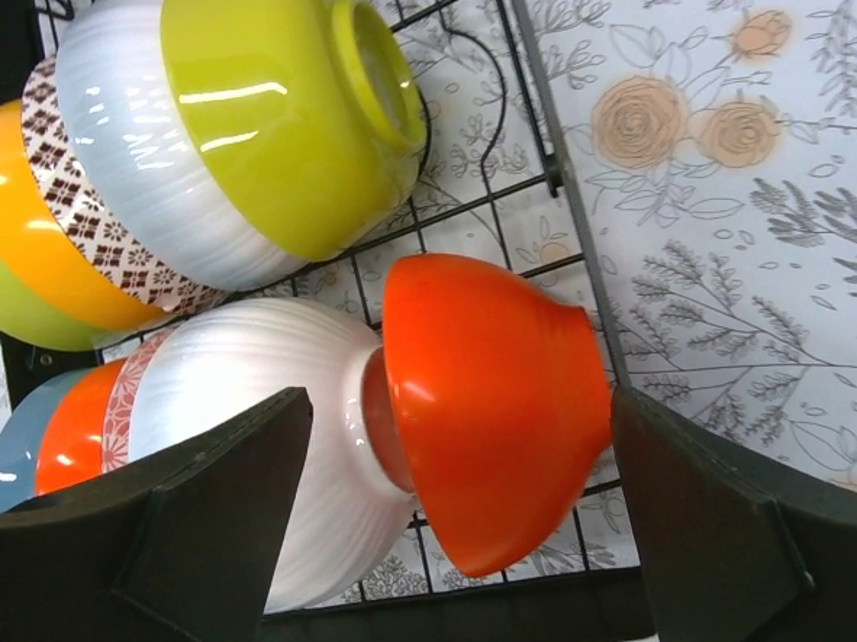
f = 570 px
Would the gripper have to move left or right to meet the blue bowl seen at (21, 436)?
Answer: The answer is left.
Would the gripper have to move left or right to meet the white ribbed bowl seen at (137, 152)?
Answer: The answer is left.
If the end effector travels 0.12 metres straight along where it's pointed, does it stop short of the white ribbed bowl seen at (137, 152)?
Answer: No.
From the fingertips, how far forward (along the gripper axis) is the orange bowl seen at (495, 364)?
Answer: 10 millimetres along the approach axis.
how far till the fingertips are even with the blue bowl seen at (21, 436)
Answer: 24 millimetres or so.
